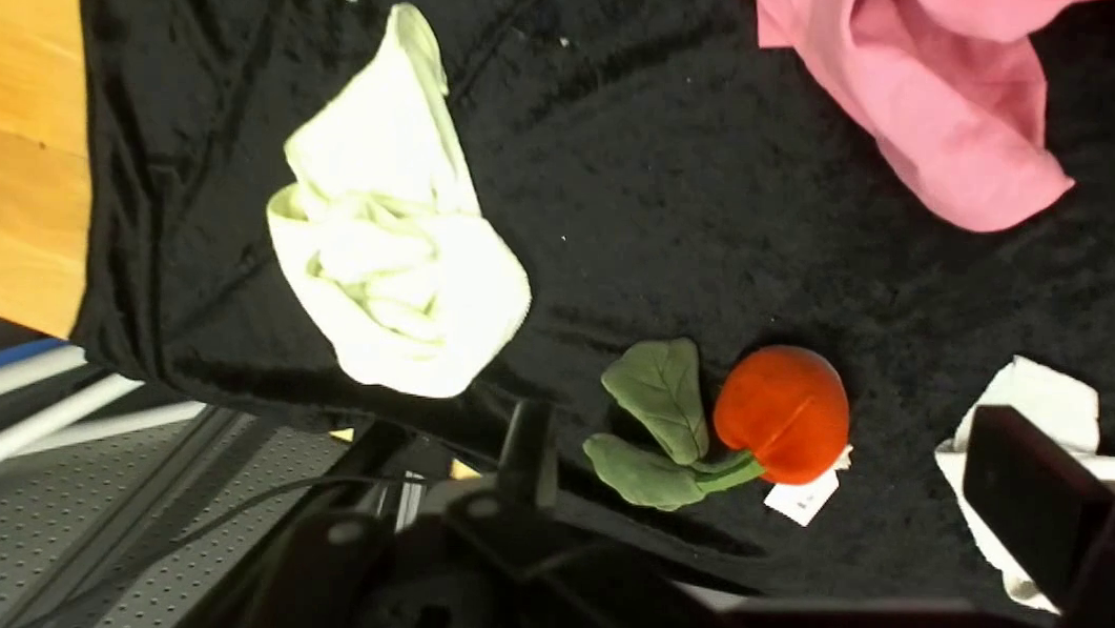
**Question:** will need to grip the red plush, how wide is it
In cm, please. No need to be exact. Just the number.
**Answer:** 8

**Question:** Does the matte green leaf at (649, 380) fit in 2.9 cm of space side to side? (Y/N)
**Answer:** N

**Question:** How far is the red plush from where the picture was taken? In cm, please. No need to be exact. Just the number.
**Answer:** 43

